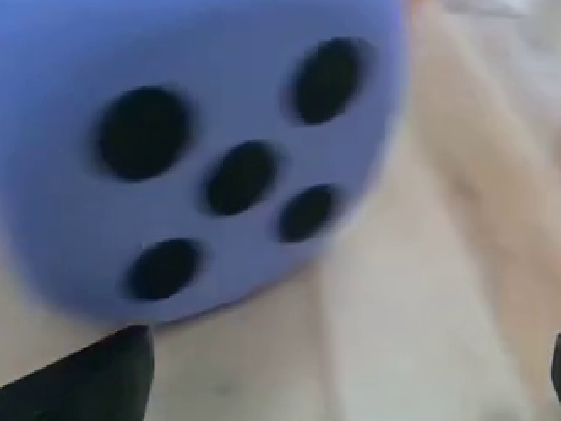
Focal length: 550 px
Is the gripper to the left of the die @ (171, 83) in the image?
No
